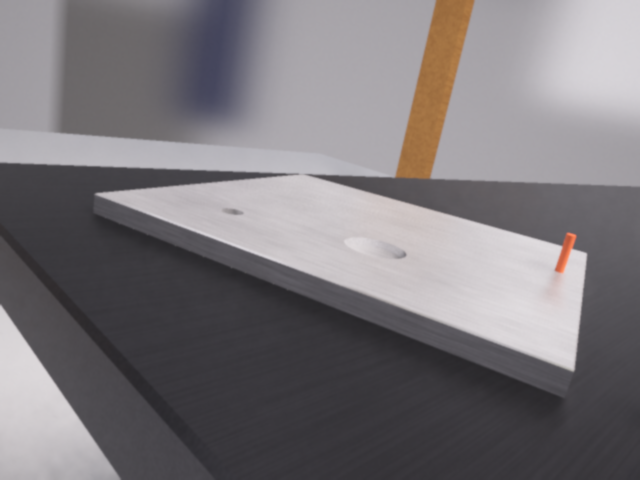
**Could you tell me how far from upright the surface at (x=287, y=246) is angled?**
90 degrees

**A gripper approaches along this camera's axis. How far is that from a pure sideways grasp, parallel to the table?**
16 degrees

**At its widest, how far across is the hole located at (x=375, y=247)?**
3 cm

